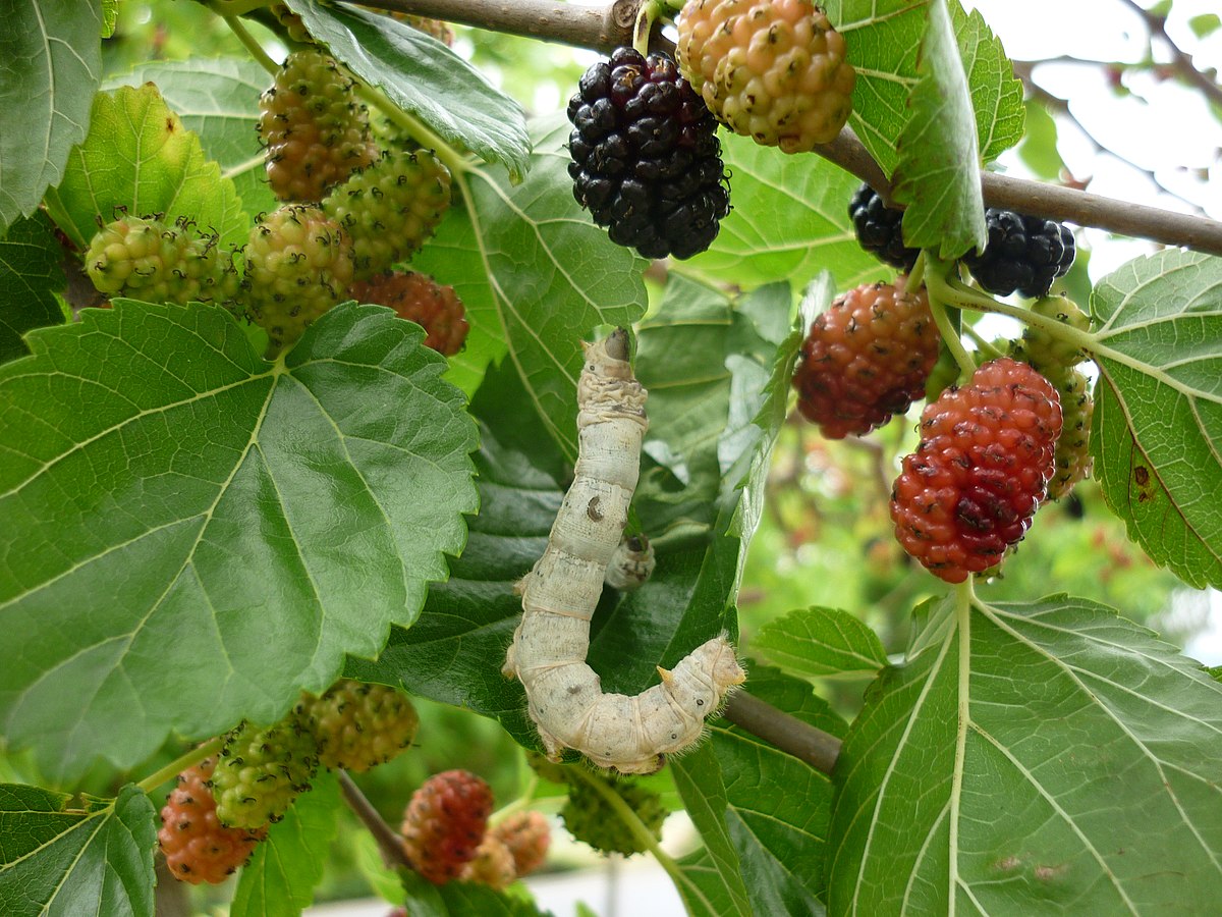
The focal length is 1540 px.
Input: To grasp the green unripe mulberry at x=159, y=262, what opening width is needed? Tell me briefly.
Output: About 1.0 cm.
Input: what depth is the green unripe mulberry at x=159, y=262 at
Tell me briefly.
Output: I'd say 19.3 cm.
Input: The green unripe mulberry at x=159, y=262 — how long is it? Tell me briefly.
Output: About 1.9 cm.
